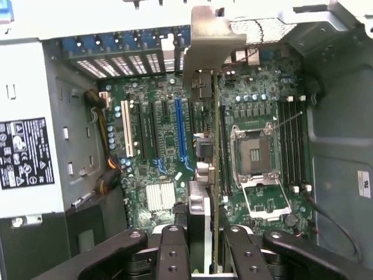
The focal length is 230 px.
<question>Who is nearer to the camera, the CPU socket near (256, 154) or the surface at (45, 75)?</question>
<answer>the surface at (45, 75)</answer>
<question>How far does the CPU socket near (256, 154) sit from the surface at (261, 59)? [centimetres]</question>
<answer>15.0 cm</answer>
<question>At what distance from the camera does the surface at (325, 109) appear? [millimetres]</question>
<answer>331 mm</answer>
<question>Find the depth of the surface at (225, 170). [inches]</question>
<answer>14.5 in</answer>
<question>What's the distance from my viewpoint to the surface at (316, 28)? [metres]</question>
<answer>0.258 m</answer>
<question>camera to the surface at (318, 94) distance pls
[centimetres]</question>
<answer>34.0 cm</answer>
